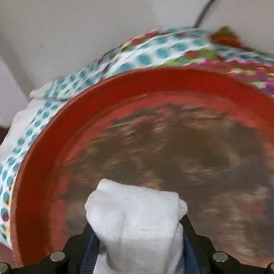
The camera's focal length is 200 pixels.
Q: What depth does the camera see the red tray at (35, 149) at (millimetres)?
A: It's roughly 196 millimetres from the lens.
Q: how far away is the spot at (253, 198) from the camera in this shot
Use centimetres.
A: It's about 16.4 centimetres away.
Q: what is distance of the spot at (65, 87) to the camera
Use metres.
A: Roughly 0.537 metres from the viewpoint.
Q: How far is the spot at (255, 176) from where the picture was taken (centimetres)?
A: That's 17.8 centimetres.
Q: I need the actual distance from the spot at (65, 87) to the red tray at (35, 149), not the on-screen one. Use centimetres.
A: I get 38.8 centimetres.
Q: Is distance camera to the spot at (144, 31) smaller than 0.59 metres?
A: yes
